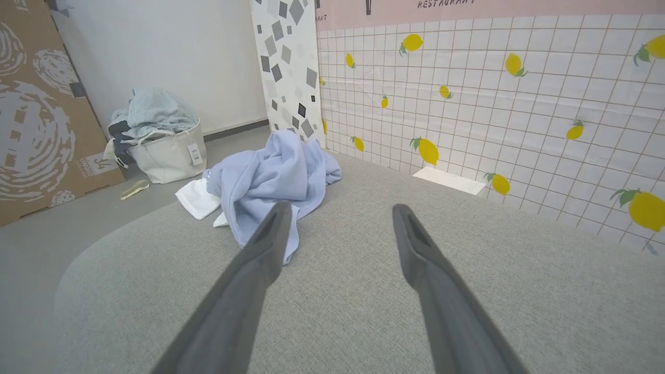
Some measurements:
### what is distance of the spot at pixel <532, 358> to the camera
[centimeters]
16.9

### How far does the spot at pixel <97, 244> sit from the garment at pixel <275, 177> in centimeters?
25.6

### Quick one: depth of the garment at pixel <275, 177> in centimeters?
32.0

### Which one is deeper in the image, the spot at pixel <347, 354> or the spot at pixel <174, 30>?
spot at pixel <174, 30>

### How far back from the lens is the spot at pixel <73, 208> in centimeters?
114.6

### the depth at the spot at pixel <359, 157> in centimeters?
111.7

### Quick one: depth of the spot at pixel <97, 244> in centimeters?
32.9

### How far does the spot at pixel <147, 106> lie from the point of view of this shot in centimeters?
112.8

